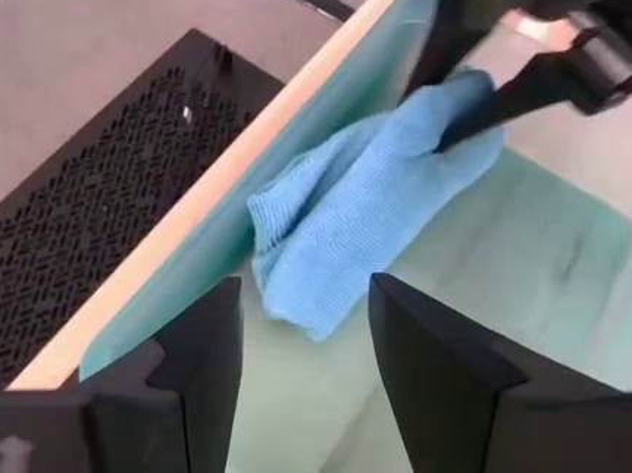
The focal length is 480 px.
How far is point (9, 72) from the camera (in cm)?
113.6
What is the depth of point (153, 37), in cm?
116.3
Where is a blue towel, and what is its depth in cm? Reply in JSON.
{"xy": [352, 200], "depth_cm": 21.5}
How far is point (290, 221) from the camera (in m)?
0.224
